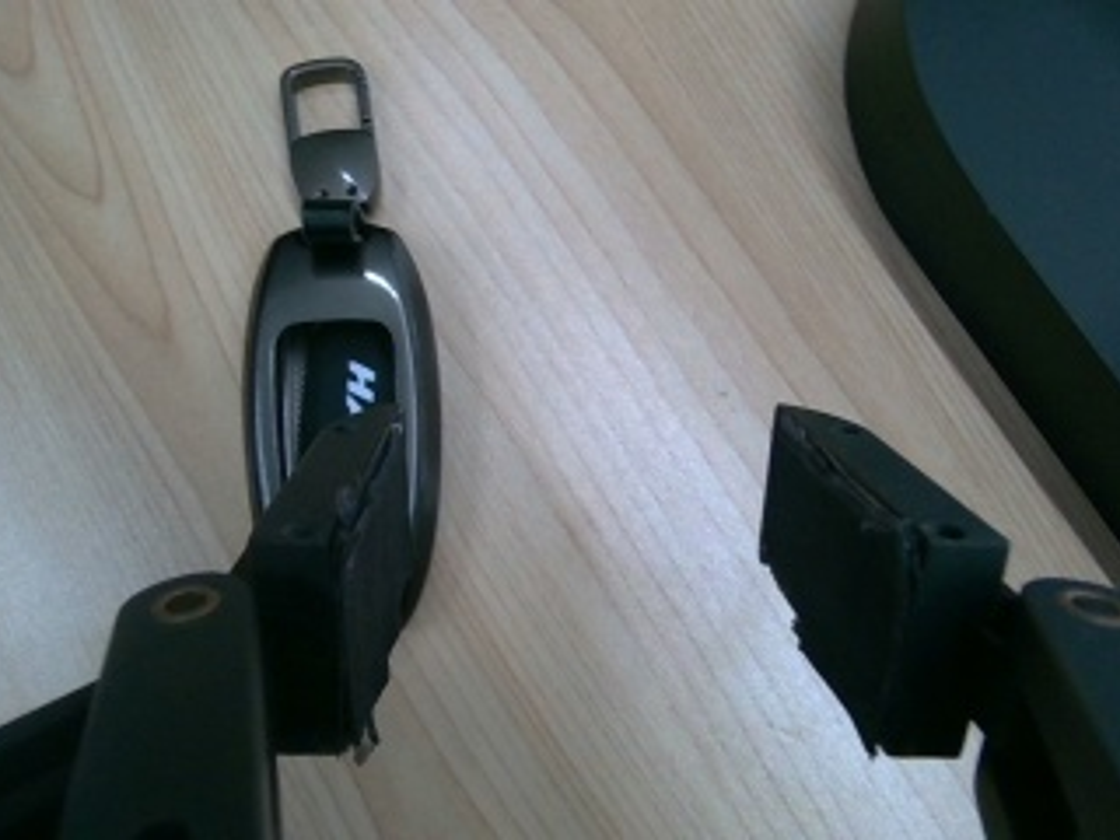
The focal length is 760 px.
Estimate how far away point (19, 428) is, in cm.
17.2
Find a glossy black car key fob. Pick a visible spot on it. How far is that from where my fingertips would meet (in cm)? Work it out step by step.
Where the fingertips would meet: at (584, 463), depth ≈ 11.2 cm
Glossy black car key fob: at (341, 351), depth ≈ 16.3 cm
Ahead = object depth − fingertip depth = 16.3 − 11.2 = 5.1 cm
Right of the fingertips ≈ -4.8 cm
Down from the fingertips ≈ -2.1 cm
Total distance = √(ahead² + right² + down²) = √(5.1² + (-4.8)² + (-2.1)²) = 7.3 cm
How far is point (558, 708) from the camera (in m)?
0.17
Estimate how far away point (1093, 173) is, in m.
0.20
